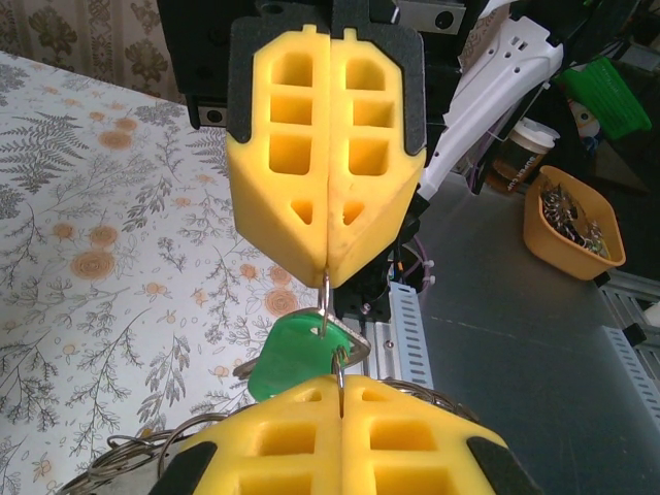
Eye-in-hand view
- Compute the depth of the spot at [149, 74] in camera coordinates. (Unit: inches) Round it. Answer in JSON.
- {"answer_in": 27}
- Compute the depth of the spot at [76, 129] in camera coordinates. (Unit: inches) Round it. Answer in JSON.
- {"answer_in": 21}
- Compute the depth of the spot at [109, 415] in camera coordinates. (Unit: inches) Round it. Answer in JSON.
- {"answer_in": 13}
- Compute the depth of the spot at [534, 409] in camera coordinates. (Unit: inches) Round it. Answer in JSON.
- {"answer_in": 19}
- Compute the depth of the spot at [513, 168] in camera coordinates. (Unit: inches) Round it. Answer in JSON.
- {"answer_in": 31}
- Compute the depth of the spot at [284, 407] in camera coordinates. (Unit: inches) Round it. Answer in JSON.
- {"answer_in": 3}
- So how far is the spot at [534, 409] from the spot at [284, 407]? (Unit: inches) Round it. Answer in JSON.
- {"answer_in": 20}
